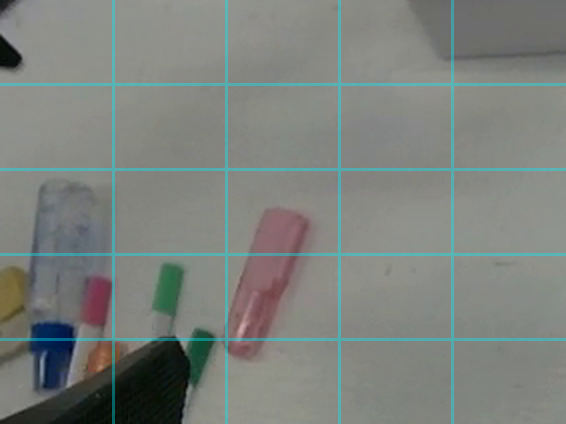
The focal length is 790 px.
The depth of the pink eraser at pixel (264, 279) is 43.7 centimetres.
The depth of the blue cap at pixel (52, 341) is 47.3 centimetres.
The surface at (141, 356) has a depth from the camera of 13.8 centimetres.
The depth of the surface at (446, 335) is 38.9 centimetres.
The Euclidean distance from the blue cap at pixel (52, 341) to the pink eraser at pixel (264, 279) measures 13.0 centimetres.
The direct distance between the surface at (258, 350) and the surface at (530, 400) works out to 15.1 centimetres.
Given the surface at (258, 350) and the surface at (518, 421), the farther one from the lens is the surface at (258, 350).
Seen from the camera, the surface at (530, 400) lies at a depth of 35.7 centimetres.
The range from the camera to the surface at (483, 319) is 38.4 centimetres.
